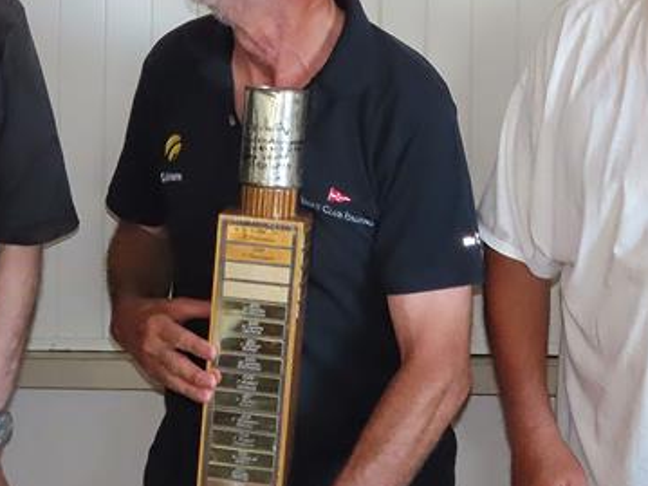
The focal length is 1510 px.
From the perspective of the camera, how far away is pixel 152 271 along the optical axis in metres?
2.21

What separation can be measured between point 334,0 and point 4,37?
45 cm

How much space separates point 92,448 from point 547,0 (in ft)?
3.44

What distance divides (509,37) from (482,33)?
0.15 ft

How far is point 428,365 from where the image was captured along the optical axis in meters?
1.96

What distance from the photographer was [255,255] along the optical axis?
1818 millimetres

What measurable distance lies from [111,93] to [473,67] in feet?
1.93

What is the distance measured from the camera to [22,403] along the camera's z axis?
2.52 m

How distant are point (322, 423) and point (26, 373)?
64cm

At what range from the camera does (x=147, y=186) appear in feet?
7.14

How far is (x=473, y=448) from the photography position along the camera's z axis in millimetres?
2527

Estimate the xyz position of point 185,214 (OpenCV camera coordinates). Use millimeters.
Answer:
(-190, -40, 2069)

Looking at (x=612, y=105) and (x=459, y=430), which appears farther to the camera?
(x=459, y=430)

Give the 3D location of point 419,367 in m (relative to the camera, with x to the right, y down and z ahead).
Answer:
(0.12, 0.16, 1.96)

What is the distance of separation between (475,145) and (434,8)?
0.23 metres

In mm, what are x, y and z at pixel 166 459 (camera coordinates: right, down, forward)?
(-218, 300, 2112)

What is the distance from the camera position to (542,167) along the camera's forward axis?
2035mm

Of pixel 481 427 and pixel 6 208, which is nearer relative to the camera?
pixel 6 208

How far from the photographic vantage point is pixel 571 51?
203cm

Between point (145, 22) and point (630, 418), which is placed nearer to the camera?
point (630, 418)

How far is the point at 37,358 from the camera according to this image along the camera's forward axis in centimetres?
246
